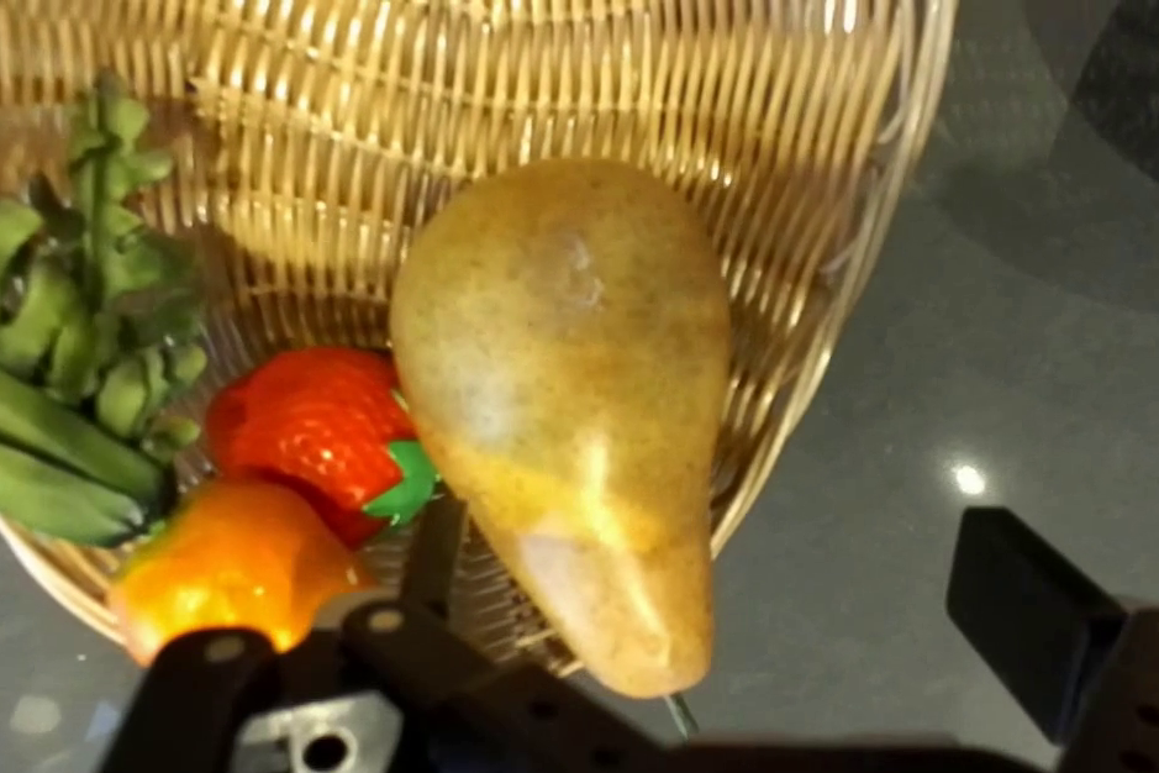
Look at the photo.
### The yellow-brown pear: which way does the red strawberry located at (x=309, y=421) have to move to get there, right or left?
right

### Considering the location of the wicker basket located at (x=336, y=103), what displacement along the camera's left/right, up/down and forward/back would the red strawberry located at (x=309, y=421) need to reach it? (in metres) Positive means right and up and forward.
(0.003, 0.065, 0.009)

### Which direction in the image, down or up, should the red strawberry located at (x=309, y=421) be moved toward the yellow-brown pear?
up

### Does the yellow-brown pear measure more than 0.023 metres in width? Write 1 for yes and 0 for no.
1

